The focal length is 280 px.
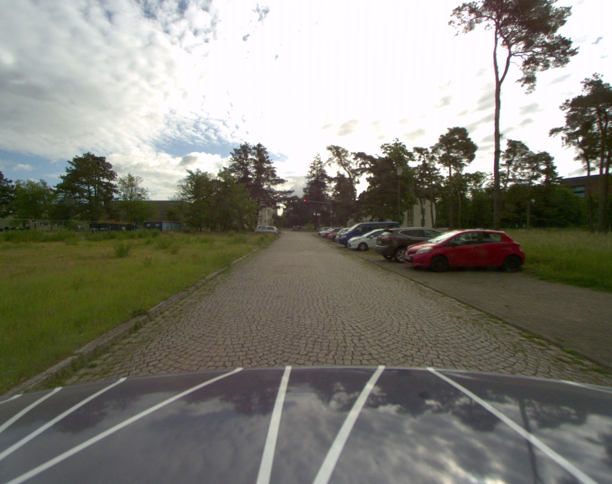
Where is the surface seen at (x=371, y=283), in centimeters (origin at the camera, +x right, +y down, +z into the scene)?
(187, 120, 828)

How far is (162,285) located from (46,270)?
605 cm

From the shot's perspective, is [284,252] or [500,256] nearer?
[500,256]

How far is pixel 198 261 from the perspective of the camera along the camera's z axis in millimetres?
11830

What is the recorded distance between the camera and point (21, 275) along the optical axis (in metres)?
8.09

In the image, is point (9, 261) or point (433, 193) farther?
point (433, 193)

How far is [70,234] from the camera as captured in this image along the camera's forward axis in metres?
20.0

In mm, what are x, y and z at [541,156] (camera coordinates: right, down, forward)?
(49749, -18290, 61005)

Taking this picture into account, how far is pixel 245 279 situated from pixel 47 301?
4720mm

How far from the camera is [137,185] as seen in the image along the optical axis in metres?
63.4

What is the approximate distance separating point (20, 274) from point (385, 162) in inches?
1727

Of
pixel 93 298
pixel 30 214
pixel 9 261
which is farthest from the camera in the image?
pixel 30 214

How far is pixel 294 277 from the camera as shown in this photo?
9011mm

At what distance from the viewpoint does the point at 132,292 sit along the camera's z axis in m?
5.91

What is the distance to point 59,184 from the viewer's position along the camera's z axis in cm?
5984

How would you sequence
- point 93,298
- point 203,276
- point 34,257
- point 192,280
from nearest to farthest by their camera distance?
point 93,298 → point 192,280 → point 203,276 → point 34,257

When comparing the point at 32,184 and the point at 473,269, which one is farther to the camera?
the point at 32,184

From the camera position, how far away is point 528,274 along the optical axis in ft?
32.4

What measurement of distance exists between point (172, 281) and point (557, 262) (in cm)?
1267

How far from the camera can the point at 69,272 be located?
907 centimetres

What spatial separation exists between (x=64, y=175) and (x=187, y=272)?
73.0m

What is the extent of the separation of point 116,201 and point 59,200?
13.2 meters

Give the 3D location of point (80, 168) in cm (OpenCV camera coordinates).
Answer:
(-5385, -1733, 6153)
